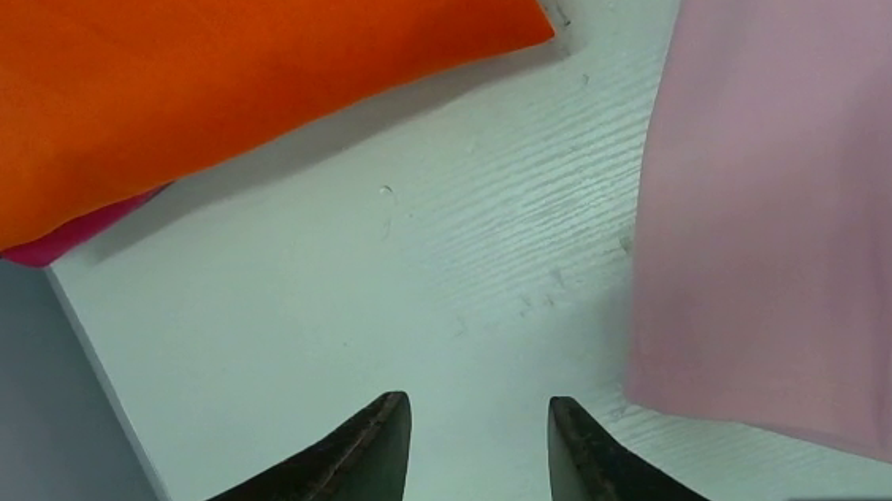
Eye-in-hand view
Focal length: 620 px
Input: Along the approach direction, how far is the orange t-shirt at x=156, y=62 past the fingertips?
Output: about 11.1 cm
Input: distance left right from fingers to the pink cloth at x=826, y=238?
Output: right: 12.1 cm
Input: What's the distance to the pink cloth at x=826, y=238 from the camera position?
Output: about 21.9 cm
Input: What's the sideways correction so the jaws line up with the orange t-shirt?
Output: left: 10.6 cm
